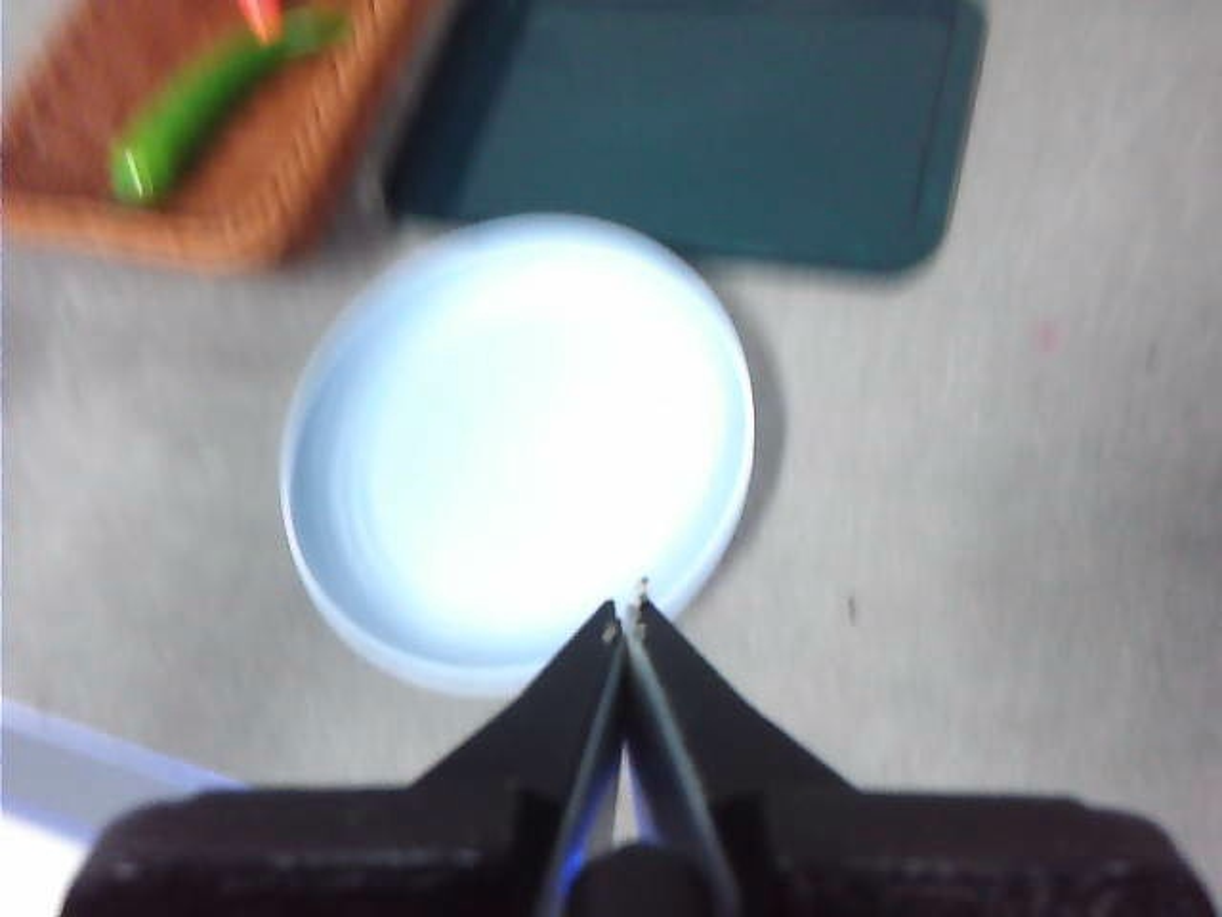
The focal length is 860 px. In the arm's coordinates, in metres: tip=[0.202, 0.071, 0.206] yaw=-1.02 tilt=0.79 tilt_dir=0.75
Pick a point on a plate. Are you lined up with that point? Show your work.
Plate: at (520, 430)
Spot straight below the gripper: (727, 737)
Offset right in the image ≈ -0.083 m
Offset up in the image ≈ 0.125 m
Image right, in the arm's axes = (cos(yaw), sin(yaw)) = (cos(-1.02), sin(-1.02)) = (0.523, -0.852)
Image up, in the arm's axes = (-sin(yaw), cos(yaw)) = (0.852, 0.523)
Move = offset right * image right + offset up * image up = -0.083 * (0.523, -0.852) + 0.125 * (0.852, 0.523) = (0.063, 0.136) m
New position = tip + move = (0.202, 0.071) + (0.063, 0.136) = (0.265, 0.207) m
Length of the move = sqrt(0.063^2 + 0.136^2) = 0.150 m
Lined up (within 0.02 m)? 0.150 >= 0.02, so no
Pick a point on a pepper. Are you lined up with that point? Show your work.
Pepper: at (159, 144)
Spot straight below the gripper: (727, 737)
Offset right in the image ≈ -0.270 m
Offset up in the image ≈ 0.284 m
Image right, in the arm's axes = (cos(yaw), sin(yaw)) = (cos(-1.02), sin(-1.02)) = (0.523, -0.852)
Image up, in the arm's axes = (-sin(yaw), cos(yaw)) = (0.852, 0.523)
Move = offset right * image right + offset up * image up = -0.270 * (0.523, -0.852) + 0.284 * (0.852, 0.523) = (0.101, 0.379) m
New position = tip + move = (0.202, 0.071) + (0.101, 0.379) = (0.303, 0.450) m
Length of the move = sqrt(0.101^2 + 0.379^2) = 0.392 m
Lined up (within 0.02 m)? 0.392 >= 0.02, so no
